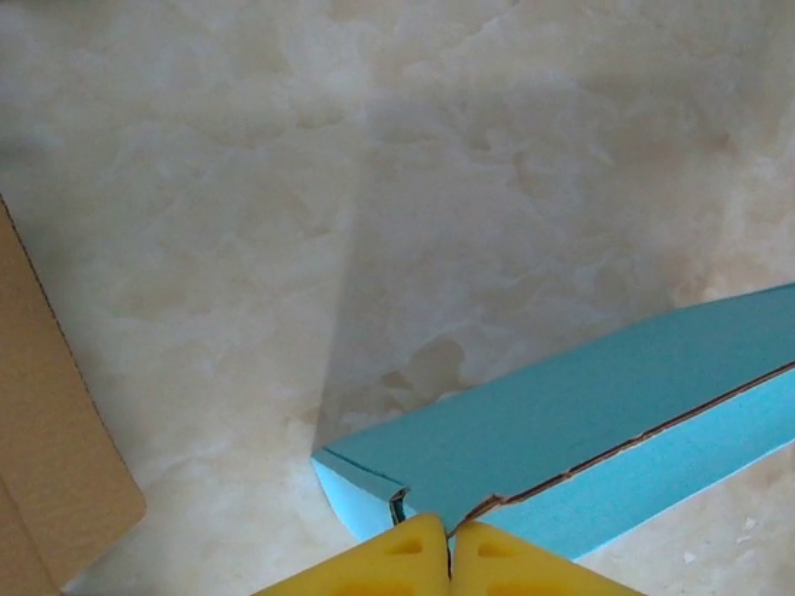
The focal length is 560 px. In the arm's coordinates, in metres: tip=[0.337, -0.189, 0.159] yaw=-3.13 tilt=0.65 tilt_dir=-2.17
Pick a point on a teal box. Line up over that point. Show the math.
Teal box: at (566, 451)
Where the gripper would land: (339, 473)
Gap right in the image ~ 0.031 m
Gap up in the image ~ 0.014 m
Image right, in the arm's axes = (cos(yaw), sin(yaw)) = (cos(-3.13), sin(-3.13)) = (-1.000, -0.012)
Image up, in the arm's axes = (-sin(yaw), cos(yaw)) = (0.012, -1.000)
Move = gap right * image right + gap up * image up = 0.031 * (-1.000, -0.012) + 0.014 * (0.012, -1.000) = (-0.031, -0.014) m
Goal = tip + move = (0.337, -0.189) + (-0.031, -0.014) = (0.306, -0.203) m
Length of the move = sqrt((-0.031)**2 + (-0.014)**2) = 0.034 m
Lined up before moving (within 0.02 m)? 0.034 >= 0.02, so no
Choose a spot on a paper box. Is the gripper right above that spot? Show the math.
Paper box: at (71, 498)
Where the gripper would land: (339, 473)
Gap right in the image ~ -0.079 m
Gap up in the image ~ -0.011 m
Image right, in the arm's axes = (cos(yaw), sin(yaw)) = (cos(-3.13), sin(-3.13)) = (-1.000, -0.012)
Image up, in the arm's axes = (-sin(yaw), cos(yaw)) = (0.012, -1.000)
Move = gap right * image right + gap up * image up = -0.079 * (-1.000, -0.012) + (-0.011) * (0.012, -1.000) = (0.079, 0.012) m
Goal = tip + move = (0.337, -0.189) + (0.079, 0.012) = (0.416, -0.177) m
Length of the move = sqrt(0.079**2 + 0.012**2) = 0.080 m
Lined up (within 0.02 m)? 0.080 >= 0.02, so no
